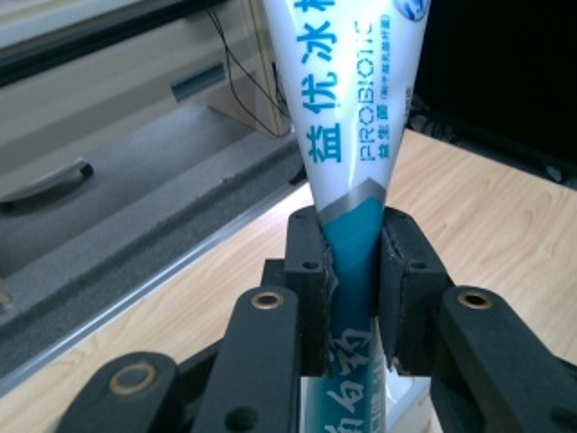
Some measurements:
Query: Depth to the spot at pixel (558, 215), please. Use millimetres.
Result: It's roughly 410 millimetres from the lens.
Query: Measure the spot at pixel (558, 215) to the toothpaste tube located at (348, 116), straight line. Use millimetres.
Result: approx 432 millimetres
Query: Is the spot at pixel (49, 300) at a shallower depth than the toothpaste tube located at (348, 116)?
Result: no
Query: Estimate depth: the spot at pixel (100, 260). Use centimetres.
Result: Looks like 137.3 centimetres.
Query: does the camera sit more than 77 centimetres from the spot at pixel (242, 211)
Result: yes
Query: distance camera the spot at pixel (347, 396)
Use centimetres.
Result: The depth is 9.6 centimetres.
